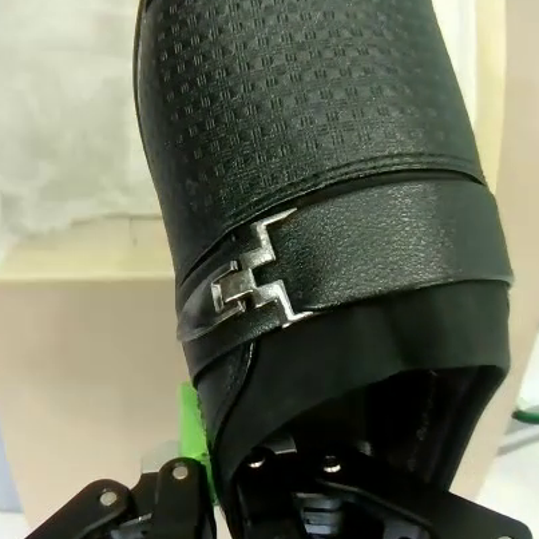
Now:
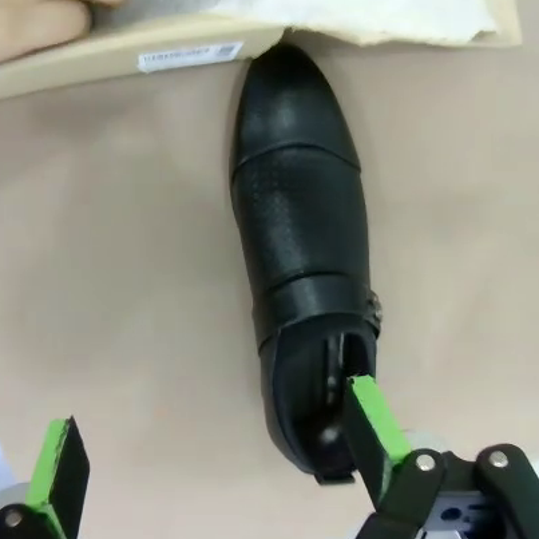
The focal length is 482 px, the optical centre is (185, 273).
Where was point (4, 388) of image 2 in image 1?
[15, 433]
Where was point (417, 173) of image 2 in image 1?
hidden
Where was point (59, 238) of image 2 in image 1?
[81, 333]
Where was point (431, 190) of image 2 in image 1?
hidden
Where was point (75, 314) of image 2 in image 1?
[84, 389]
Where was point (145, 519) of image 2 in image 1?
hidden
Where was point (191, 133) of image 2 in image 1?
hidden
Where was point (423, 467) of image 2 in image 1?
on the gripper
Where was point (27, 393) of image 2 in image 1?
[33, 439]
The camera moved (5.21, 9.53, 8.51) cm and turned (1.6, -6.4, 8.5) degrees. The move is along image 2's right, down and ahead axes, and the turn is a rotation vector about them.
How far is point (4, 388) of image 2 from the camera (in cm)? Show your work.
Match in image 1: (15, 433)
Lens distortion: too large to triangulate
Estimated depth ≈ 35.5 cm
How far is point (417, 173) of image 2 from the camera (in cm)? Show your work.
Match in image 1: hidden, so can't triangulate
Estimated depth ≈ 32.2 cm
